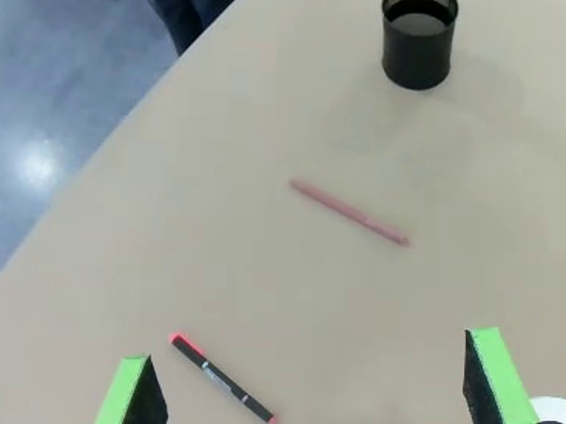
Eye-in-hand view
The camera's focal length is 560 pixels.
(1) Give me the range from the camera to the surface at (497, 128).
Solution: About 0.598 m.
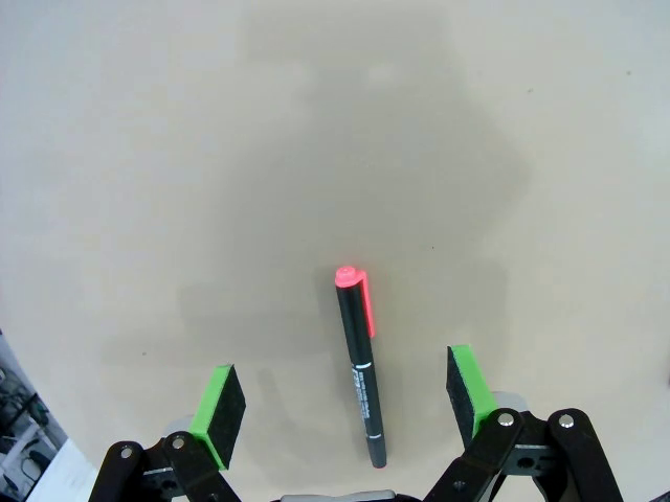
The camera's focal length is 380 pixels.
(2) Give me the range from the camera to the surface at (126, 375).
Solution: About 0.203 m.
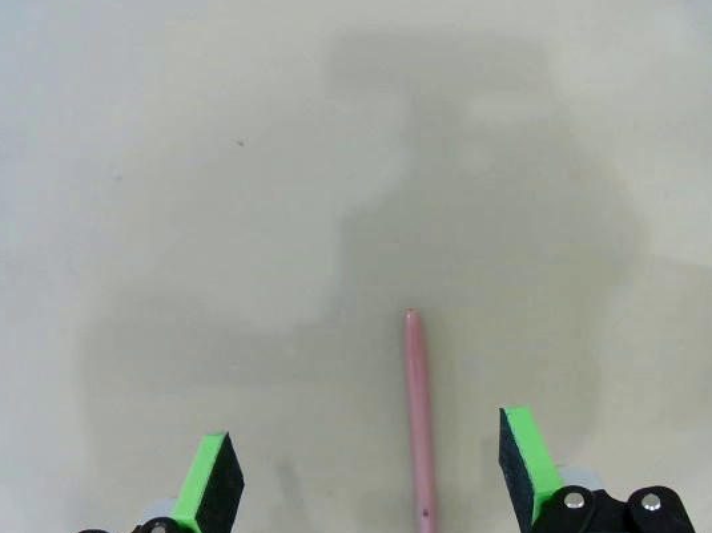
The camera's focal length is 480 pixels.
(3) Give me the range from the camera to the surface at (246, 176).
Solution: About 0.181 m.
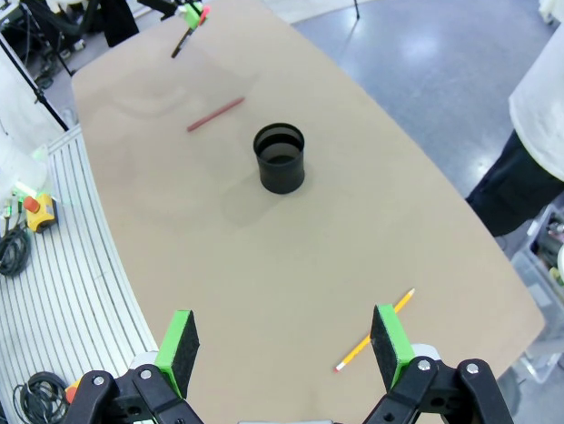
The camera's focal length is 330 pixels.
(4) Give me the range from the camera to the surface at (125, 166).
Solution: About 0.641 m.
